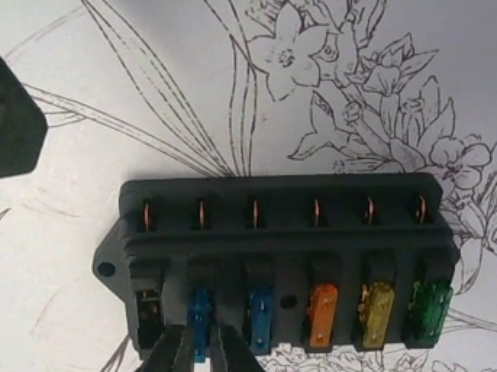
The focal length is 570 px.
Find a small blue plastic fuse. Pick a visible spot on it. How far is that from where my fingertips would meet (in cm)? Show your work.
Where the fingertips would meet: at (188, 335), depth: about 14.9 cm
Small blue plastic fuse: at (200, 306), depth: about 15.1 cm
Ahead = object depth - fingertip depth = 15.1 - 14.9 = 0.2 cm
Right of the fingertips: about 0.3 cm
Down from the fingertips: about -0.8 cm
Total distance = sqrt(ahead^2 + right^2 + down^2) = sqrt(0.2^2 + 0.3^2 + (-0.8)^2) = 0.9 cm
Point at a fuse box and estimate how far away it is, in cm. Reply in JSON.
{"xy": [316, 264], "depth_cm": 14.9}
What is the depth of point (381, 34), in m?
0.148
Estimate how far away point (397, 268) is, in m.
0.154
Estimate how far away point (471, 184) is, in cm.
17.3
